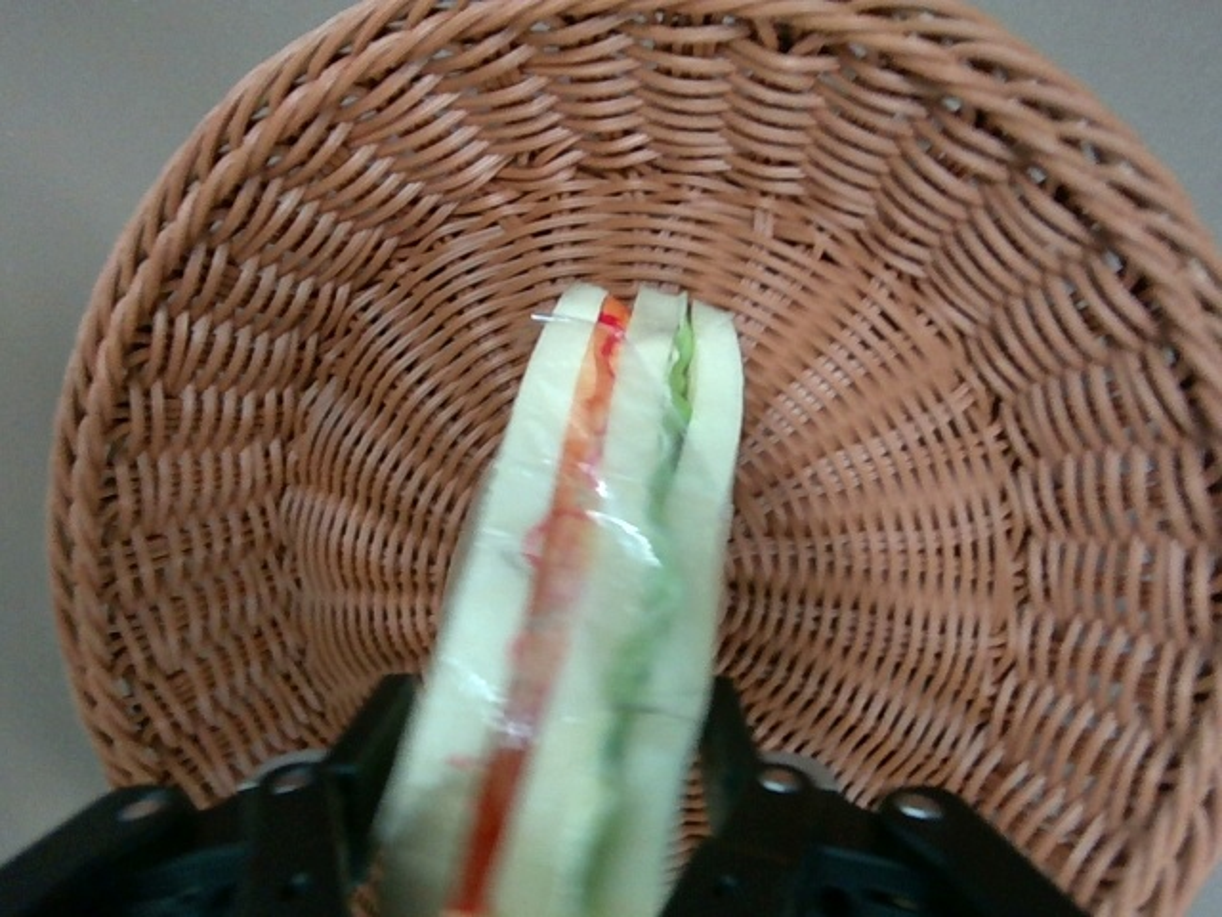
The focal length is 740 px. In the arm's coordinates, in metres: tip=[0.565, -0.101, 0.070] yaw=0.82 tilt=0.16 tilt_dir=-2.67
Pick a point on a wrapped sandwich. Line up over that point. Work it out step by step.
Wrapped sandwich: pixel (594, 612)
Where the gripper would land: (561, 705)
Offset right in the picture: about 0.014 m
Offset up in the picture: about 0.032 m
Picture right, in the arm's axes = (cos(yaw), sin(yaw)) = (cos(0.82), sin(0.82)) = (0.682, 0.731)
Picture up, in the arm's axes = (-sin(yaw), cos(yaw)) = (-0.731, 0.682)
Move = offset right * picture right + offset up * picture up = 0.014 * (0.682, 0.731) + 0.032 * (-0.731, 0.682) = (-0.014, 0.032) m
New position = tip + move = (0.565, -0.101) + (-0.014, 0.032) = (0.551, -0.069) m
Length of the move = sqrt((-0.014)^2 + 0.032^2) = 0.035 m
Lined up already (within 0.02 m)? 0.035 >= 0.02, so no
